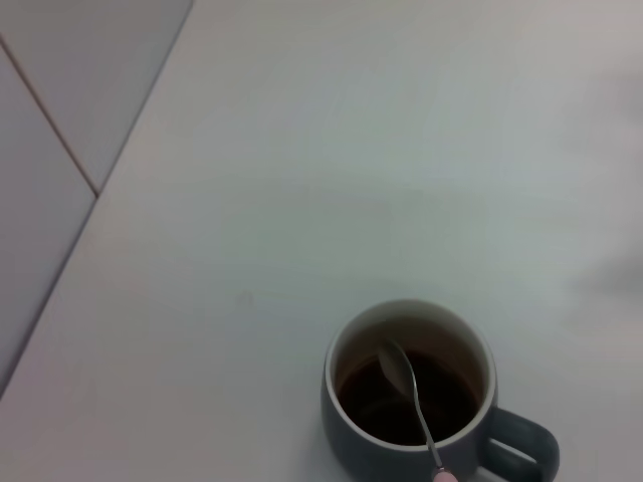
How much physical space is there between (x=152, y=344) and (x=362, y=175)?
20.1 cm

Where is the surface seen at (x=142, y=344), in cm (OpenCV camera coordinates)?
(-11.6, 6.8, 41.2)

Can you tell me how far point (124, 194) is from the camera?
1.613ft

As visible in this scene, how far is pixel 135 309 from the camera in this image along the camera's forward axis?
0.43m

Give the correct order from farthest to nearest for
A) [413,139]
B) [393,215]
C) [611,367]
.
[413,139] → [393,215] → [611,367]

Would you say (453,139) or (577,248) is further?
(453,139)

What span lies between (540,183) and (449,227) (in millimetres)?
78

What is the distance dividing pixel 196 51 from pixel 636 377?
45.9 centimetres

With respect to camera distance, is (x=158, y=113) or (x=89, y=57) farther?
(x=158, y=113)

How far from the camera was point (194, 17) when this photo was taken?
62.2 centimetres

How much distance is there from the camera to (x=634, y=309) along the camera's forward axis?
1.275 feet

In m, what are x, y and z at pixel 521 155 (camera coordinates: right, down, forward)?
(0.159, -0.068, 0.472)

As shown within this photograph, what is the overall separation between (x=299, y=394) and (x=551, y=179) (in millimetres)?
243

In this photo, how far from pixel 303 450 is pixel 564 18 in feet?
1.47

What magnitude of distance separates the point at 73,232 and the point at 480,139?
1.059 feet

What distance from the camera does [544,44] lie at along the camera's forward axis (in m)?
0.54

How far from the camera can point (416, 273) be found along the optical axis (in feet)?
1.38

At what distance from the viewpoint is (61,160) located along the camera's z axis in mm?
442

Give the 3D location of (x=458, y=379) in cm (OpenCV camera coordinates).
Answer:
(7.8, 7.3, 33.2)

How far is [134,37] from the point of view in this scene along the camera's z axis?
1.716ft

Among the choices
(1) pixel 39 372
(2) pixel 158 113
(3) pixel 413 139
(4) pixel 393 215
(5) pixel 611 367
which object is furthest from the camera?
(2) pixel 158 113

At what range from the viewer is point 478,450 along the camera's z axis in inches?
11.61
